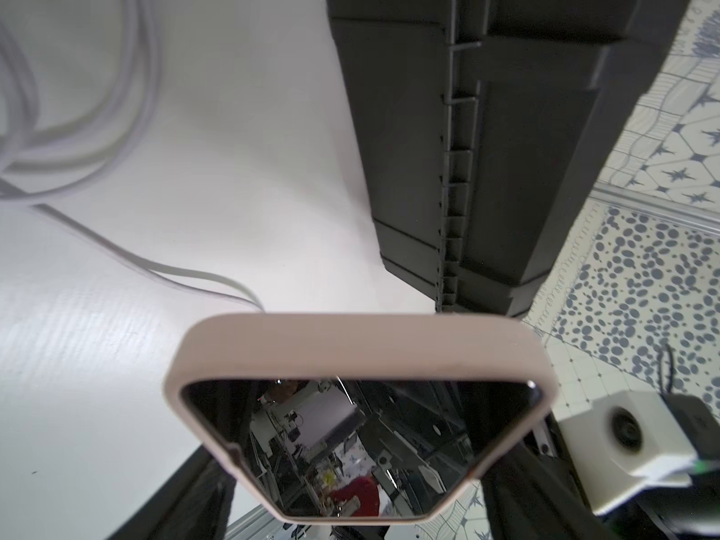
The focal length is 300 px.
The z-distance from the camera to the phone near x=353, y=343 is 2 inches.
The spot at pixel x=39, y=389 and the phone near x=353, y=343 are 8 inches apart.
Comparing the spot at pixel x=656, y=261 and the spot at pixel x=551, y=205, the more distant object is the spot at pixel x=656, y=261.
